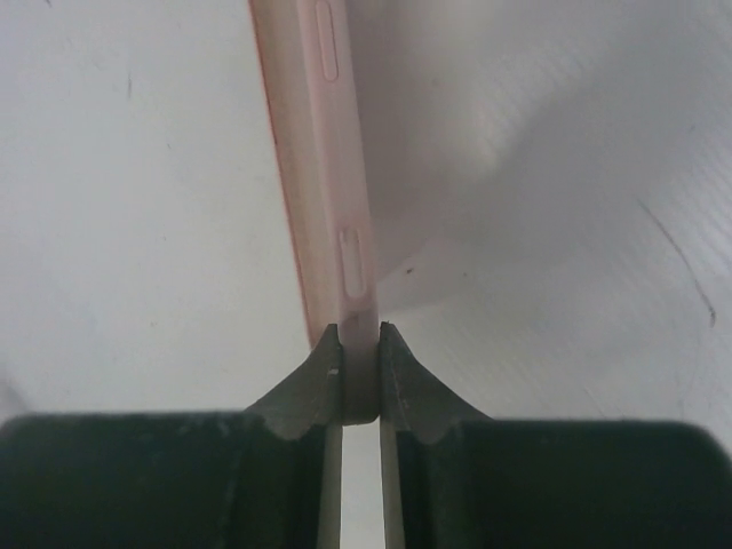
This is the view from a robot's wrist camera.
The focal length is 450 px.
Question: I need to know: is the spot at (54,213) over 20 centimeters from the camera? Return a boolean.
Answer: true

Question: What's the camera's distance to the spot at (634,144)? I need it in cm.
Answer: 13.4 centimeters

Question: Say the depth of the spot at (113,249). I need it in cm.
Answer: 29.8 centimeters

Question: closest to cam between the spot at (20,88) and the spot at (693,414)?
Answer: the spot at (693,414)

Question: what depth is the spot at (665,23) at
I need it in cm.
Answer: 12.0 centimeters

